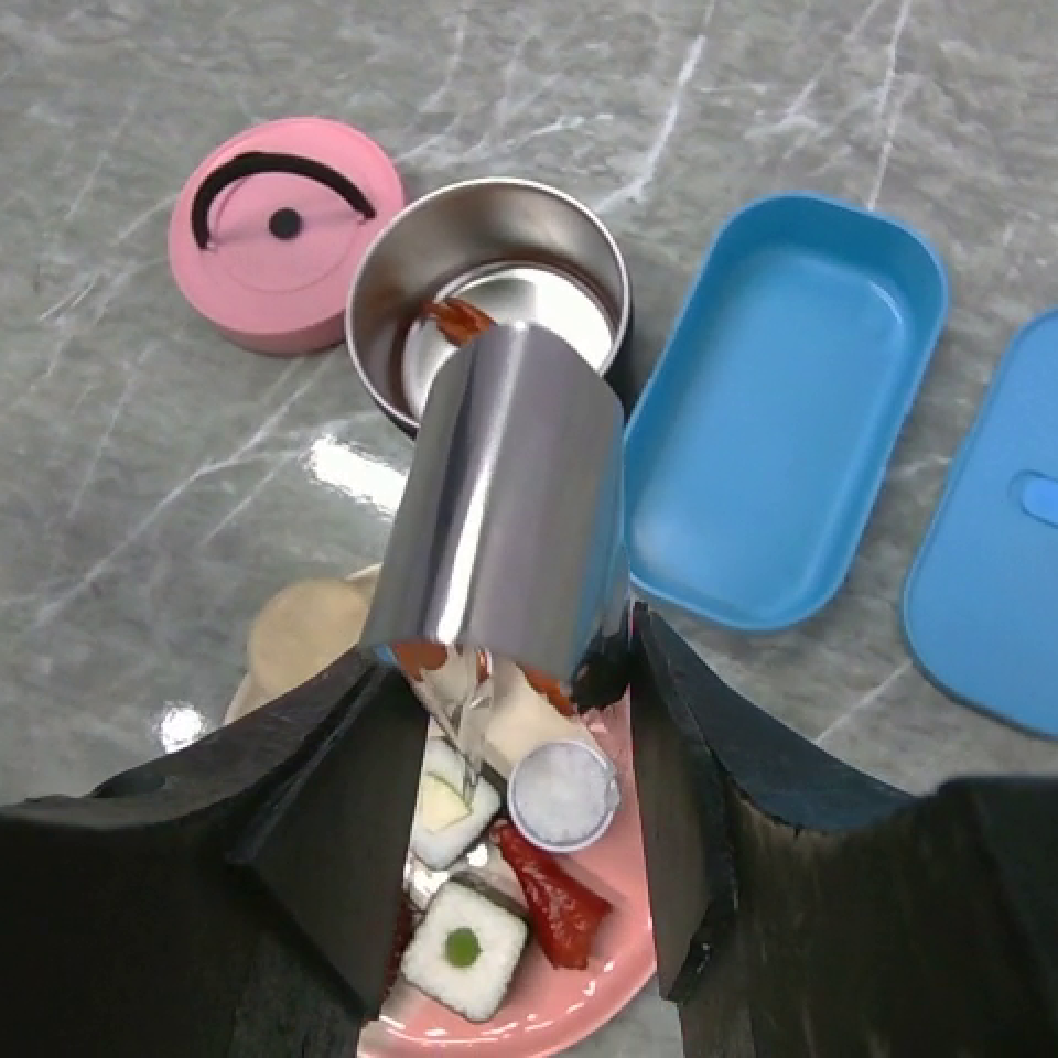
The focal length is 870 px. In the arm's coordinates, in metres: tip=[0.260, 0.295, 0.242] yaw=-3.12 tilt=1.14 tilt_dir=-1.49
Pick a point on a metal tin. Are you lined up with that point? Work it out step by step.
Metal tin: at (415, 252)
Going straight down, the gripper lands at: (527, 631)
Gap right in the image ~ -0.085 m
Gap up in the image ~ 0.196 m
Image right, in the arm's axes = (cos(yaw), sin(yaw)) = (cos(-3.12), sin(-3.12)) = (-1.000, -0.022)
Image up, in the arm's axes = (-sin(yaw), cos(yaw)) = (0.022, -1.000)
Move = gap right * image right + gap up * image up = -0.085 * (-1.000, -0.022) + 0.196 * (0.022, -1.000) = (0.089, -0.194) m
Goal = tip + move = (0.260, 0.295) + (0.089, -0.194) = (0.349, 0.101) m
Distance to move = sqrt(0.089**2 + (-0.194)**2) = 0.213 m
Lined up (within 0.02 m)? 0.213 >= 0.02, so no
